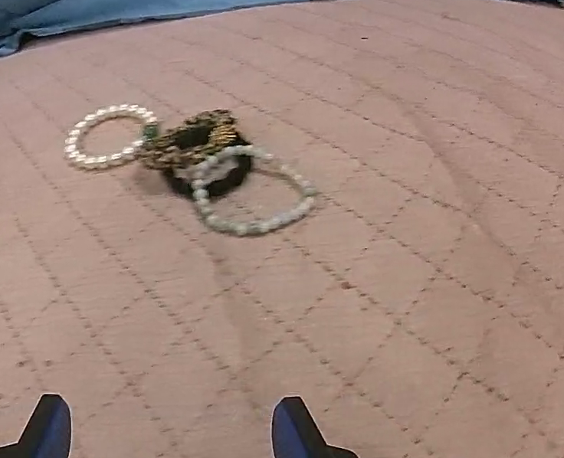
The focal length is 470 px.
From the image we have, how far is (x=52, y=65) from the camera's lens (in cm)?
42.4

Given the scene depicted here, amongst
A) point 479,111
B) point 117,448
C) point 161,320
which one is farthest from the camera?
point 479,111

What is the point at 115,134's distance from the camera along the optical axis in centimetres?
31.2

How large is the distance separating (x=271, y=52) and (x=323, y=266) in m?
0.215

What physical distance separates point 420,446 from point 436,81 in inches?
9.46

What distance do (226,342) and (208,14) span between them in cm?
36.4

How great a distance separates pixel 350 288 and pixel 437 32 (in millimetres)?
263

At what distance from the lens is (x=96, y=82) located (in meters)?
0.372

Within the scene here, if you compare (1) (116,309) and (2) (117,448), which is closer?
(2) (117,448)

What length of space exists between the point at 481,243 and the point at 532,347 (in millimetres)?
56

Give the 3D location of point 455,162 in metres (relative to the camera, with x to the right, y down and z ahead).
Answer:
(0.097, -0.038, 0.248)

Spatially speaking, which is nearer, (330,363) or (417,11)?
(330,363)

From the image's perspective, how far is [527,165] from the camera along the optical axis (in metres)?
0.241

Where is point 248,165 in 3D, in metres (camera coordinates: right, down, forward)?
(-0.018, -0.035, 0.262)

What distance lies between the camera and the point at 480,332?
0.586ft

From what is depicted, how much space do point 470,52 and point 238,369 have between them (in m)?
0.295

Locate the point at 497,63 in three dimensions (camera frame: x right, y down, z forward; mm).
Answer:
(168, -125, 314)

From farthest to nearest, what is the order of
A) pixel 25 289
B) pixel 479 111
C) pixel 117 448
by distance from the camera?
pixel 479 111 > pixel 25 289 > pixel 117 448

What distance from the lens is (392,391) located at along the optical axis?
0.549 feet

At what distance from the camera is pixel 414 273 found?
203 mm

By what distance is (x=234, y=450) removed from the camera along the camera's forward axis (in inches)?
6.16

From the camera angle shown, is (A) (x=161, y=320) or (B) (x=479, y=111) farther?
(B) (x=479, y=111)

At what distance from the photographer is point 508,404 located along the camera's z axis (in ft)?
0.512
